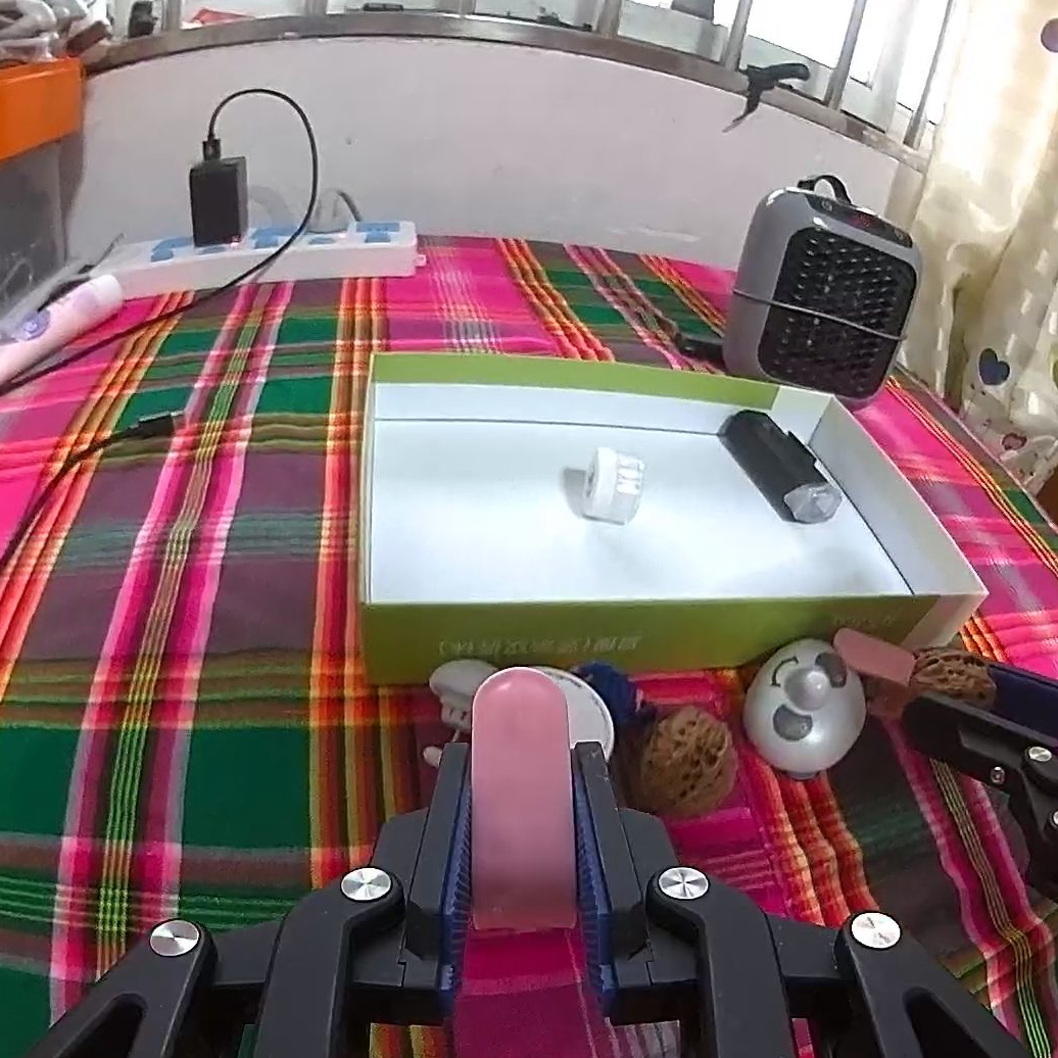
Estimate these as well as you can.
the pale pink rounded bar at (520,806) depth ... 0.10 meters
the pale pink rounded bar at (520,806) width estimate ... 0.02 meters
